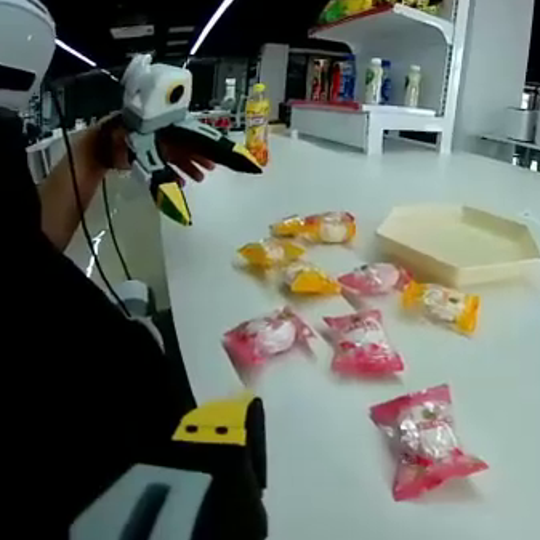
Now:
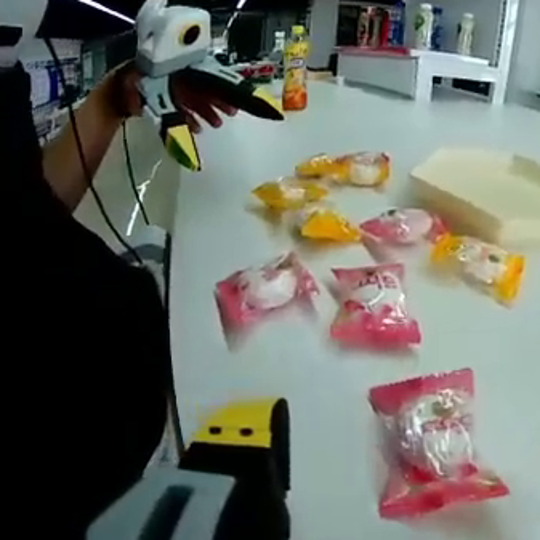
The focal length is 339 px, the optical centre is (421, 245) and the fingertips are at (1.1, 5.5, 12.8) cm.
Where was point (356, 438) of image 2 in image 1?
[363, 444]
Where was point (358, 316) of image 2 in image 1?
[352, 353]
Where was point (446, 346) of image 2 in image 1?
[423, 371]
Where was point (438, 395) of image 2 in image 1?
[424, 405]
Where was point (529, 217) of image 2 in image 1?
[480, 262]
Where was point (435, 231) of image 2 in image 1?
[402, 281]
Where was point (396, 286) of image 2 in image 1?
[378, 328]
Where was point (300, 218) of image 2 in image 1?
[287, 276]
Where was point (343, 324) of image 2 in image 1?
[341, 360]
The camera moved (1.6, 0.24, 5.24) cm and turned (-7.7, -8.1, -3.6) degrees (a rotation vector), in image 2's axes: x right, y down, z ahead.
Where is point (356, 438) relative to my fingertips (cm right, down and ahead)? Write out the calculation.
Same point in image 1: (363, 444)
Lens distortion: too large to triangulate
Depth by eye ≈ 13.3 cm
Right of the camera ≈ -2.9 cm
Down from the camera ≈ 8.7 cm
Offset = (right, down, depth) - fingertips = (-2.9, 8.7, 13.3) - (1.1, 5.5, 12.8) = (-4.0, 3.2, 0.5) cm
Would the fingertips close on that exact spot? no
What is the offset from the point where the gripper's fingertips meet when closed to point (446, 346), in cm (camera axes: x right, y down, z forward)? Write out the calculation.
Same point in image 1: (423, 371)
Lens distortion: too large to triangulate
Depth by eye ≈ 18.8 cm
Right of the camera ≈ 1.4 cm
Down from the camera ≈ 5.8 cm
Offset = (right, down, depth) - fingertips = (1.4, 5.8, 18.8) - (1.1, 5.5, 12.8) = (0.3, 0.3, 6.0) cm
Would the fingertips close on that exact spot? no
